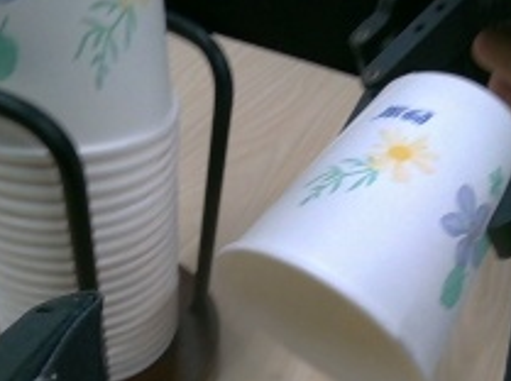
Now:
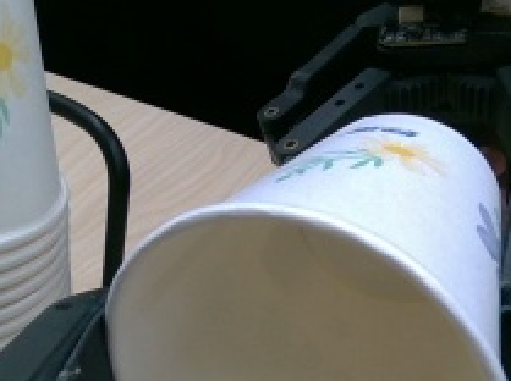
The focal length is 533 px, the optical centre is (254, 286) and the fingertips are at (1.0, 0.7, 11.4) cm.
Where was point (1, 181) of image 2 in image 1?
[127, 87]
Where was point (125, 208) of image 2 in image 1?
[227, 126]
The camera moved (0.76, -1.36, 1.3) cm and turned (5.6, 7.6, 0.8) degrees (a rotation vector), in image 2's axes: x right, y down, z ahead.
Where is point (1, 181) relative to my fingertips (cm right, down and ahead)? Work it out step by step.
In image 1: (127, 87)
Lens distortion: small
Corrected for the turn = (127, 87) rotated by (-5.6, -7.6, -0.8) degrees = (52, 140)
Disparity in x = 52 − 1 = 51 px
Pixels from centre = 52 − 254 = -202 px
Depth = (focal length × move right − pixels from centre × move ahead) ÷ disparity = (533 × 0.76 − (-202) × 1.3) ÷ 51 = (405.08 − (-262.6)) ÷ 51 = 667.68 ÷ 51 = 13.1 cm
Right of the camera = (x − centre x) × depth ÷ focal length = (1 − 254) × 13.1 ÷ 533 = -6.2 cm
Down from the camera = (y − centre y) × depth ÷ focal length = (181 − 286) × 13.1 ÷ 533 = -2.6 cm
Offset = (right, down, depth) − fingertips = (-6.2, -2.6, 13.1) − (1.0, 0.7, 11.4) = (-7.2, -3.3, 1.7) cm
Would the fingertips close on that exact spot? no
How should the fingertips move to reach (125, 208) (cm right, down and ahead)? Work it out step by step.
In image 1: (227, 126)
Lens distortion: small
Corrected for the turn = (227, 126) rotated by (-5.6, -7.6, -0.8) degrees = (155, 180)
Disparity in x = 155 − 125 = 30 px
Pixels from centre = 155 − 254 = -99 px
Depth = (focal length × move right − pixels from centre × move ahead) ÷ disparity = (533 × 0.76 − (-99) × 1.3) ÷ 30 = (405.08 − (-128.7)) ÷ 30 = 533.78 ÷ 30 = 17.8 cm
Right of the camera = (x − centre x) × depth ÷ focal length = (125 − 254) × 17.8 ÷ 533 = -4.3 cm
Down from the camera = (y − centre y) × depth ÷ focal length = (208 − 286) × 17.8 ÷ 533 = -2.6 cm
Offset = (right, down, depth) − fingertips = (-4.3, -2.6, 17.8) − (1.0, 0.7, 11.4) = (-5.3, -3.3, 6.4) cm
Would the fingertips close on that exact spot? no
